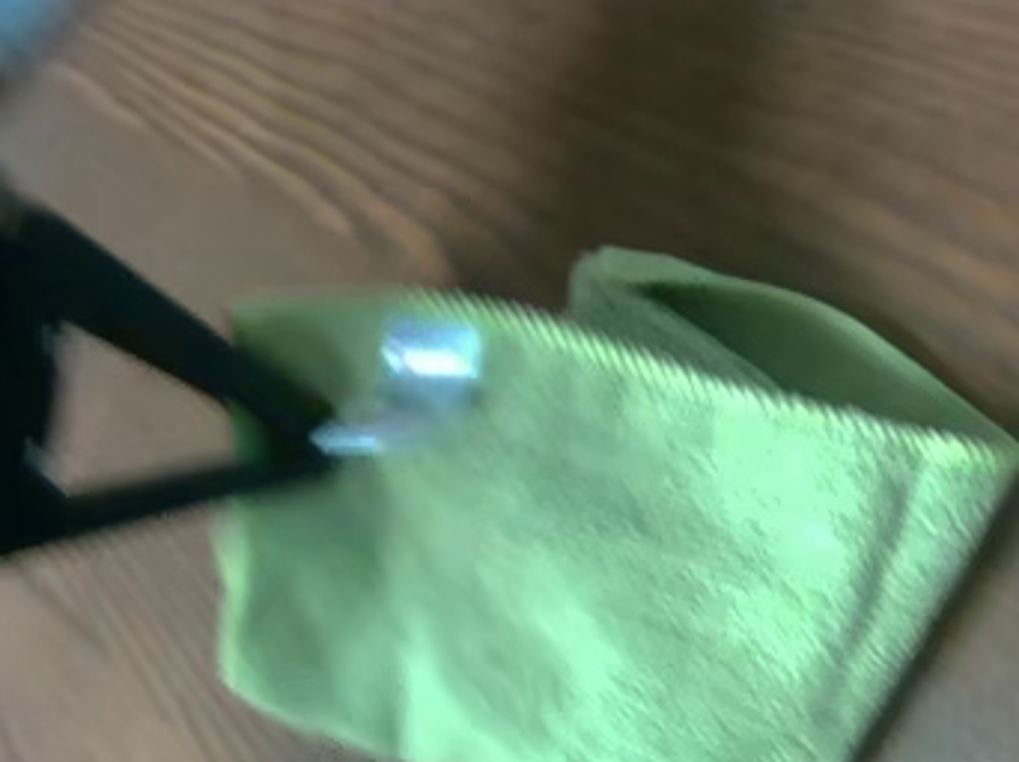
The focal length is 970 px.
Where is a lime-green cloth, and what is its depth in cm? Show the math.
Pixel: (588, 605)
Opposite edges: (236, 331), (883, 701)
Apparent size = sqrt((883 - 236)^2 + (701 - 331)^2) = 745 px
Actual size ≈ 16.6 cm
Depth = focal length * actual size / apparent size = 970 * 16.6 / 745 = 21.6 cm
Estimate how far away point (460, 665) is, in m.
0.233
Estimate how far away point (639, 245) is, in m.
0.268
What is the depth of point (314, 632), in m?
0.239
